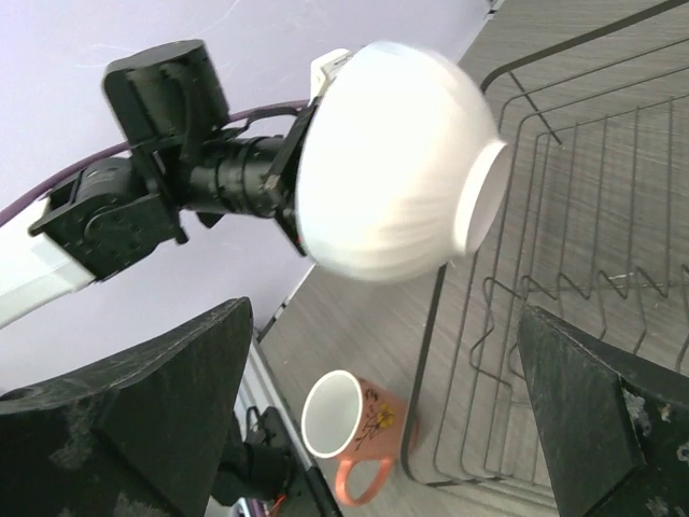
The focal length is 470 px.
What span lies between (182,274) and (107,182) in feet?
1.513

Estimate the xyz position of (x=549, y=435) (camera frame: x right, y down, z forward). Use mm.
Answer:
(54, 46, 116)

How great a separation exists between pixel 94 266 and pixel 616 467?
0.346 metres

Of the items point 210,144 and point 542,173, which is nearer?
point 210,144

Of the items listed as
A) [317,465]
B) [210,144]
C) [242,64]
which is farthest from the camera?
[242,64]

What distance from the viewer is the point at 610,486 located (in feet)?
0.273

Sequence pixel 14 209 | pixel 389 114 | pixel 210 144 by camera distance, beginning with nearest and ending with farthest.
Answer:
pixel 389 114
pixel 210 144
pixel 14 209

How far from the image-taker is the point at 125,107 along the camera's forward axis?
30.4 cm

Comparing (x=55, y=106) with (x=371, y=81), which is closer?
(x=371, y=81)

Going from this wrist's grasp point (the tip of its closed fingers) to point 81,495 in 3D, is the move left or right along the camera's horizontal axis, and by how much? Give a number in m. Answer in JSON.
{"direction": "left", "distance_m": 0.051}

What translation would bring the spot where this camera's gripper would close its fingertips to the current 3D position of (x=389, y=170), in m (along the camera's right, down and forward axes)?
(0.006, -0.052, 0.033)

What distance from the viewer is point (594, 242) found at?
0.420m

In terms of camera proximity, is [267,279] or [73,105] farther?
[267,279]

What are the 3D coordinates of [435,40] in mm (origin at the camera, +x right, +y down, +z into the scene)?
(157, -373, 783)

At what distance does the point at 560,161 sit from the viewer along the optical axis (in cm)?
50.1

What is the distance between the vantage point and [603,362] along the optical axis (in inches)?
3.52

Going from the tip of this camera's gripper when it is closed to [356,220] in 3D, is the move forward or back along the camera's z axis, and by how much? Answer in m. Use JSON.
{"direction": "forward", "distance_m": 0.042}

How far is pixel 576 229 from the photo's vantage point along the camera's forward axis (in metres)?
0.450

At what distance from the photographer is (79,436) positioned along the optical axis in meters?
0.073

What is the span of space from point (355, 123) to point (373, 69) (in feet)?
0.084

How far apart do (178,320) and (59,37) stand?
1.425 feet

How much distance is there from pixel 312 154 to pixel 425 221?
0.176ft

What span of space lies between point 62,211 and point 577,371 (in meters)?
0.326

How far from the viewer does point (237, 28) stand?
65.7 centimetres

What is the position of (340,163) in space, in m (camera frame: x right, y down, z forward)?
(-0.001, -0.038, 0.187)

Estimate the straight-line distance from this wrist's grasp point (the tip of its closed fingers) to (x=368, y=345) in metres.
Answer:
0.461

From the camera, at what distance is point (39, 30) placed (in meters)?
0.578
